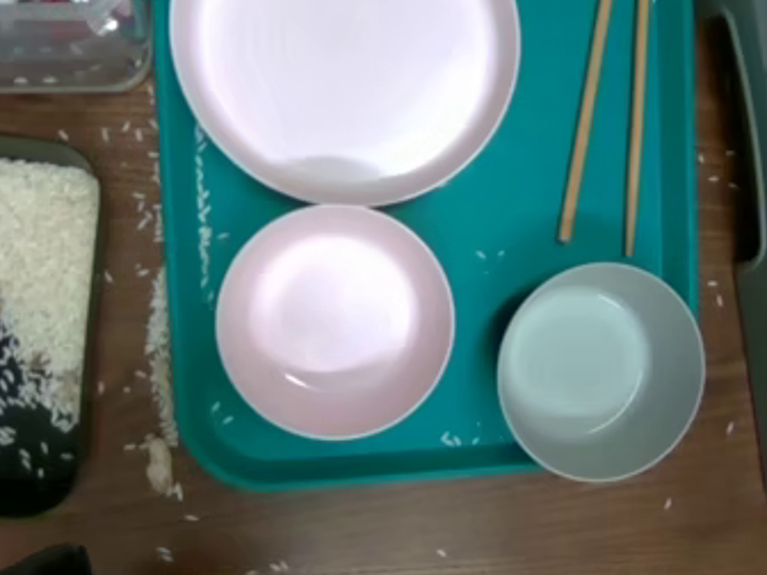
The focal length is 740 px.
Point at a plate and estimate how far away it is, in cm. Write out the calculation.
Pixel: (343, 19)
Opposite edges: (174, 57), (519, 57)
Span in the image = 519 - 174 = 345 px
Physical span ≈ 18.3 cm
Distance from the camera = focal length * physical span / span in the image = 740 * 18.3 / 345 = 39.3 cm
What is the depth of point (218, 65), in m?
0.39
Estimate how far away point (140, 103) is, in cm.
39.7
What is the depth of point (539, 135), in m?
0.44
